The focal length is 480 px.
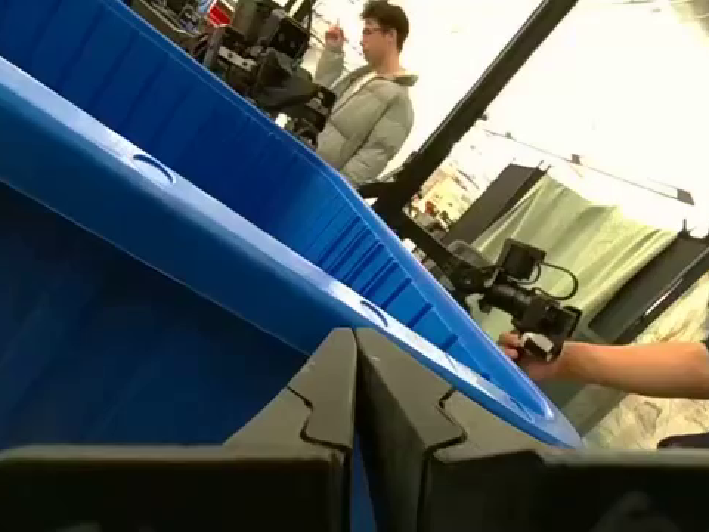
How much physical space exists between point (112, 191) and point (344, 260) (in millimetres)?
291

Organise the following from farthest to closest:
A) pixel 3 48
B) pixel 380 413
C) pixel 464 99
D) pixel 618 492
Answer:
pixel 464 99, pixel 3 48, pixel 380 413, pixel 618 492

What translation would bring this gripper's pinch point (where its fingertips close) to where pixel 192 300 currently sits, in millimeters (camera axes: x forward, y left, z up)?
(9, 43, 11)

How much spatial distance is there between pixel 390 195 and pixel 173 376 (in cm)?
69.9

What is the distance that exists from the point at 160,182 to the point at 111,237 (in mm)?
16

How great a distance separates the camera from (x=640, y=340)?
216.9 cm

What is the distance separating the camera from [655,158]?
394.7 cm

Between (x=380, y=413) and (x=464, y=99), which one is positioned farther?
(x=464, y=99)

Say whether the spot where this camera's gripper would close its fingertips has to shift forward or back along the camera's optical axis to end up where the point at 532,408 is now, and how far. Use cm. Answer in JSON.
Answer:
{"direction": "forward", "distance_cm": 8.5}

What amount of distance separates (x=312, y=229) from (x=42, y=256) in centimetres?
36.3

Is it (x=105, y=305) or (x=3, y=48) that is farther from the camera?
(x=3, y=48)

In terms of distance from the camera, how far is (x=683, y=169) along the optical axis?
3.853 m

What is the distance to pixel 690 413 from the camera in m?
1.901

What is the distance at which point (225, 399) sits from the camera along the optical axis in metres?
0.135

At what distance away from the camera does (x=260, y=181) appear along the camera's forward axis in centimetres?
51.5

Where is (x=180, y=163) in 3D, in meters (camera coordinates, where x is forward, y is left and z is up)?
(0.483, 0.180, 0.106)

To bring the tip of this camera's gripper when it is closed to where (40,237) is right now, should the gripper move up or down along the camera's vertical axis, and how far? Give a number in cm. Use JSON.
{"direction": "up", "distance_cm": 2.7}

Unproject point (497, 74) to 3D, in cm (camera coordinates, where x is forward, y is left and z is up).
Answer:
(76.1, -22.0, 29.7)

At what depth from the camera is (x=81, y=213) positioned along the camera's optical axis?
0.096 m

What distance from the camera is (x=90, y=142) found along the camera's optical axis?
93mm

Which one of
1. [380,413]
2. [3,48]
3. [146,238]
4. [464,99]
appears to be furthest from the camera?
[464,99]

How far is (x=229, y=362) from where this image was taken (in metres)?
0.130

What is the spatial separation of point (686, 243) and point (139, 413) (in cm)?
269.1

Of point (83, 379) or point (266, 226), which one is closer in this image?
point (83, 379)

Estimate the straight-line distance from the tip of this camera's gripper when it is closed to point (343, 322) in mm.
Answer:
16

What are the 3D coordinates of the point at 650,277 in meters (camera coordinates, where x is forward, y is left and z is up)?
(2.328, -1.378, -0.053)

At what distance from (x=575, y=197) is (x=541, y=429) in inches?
127.37
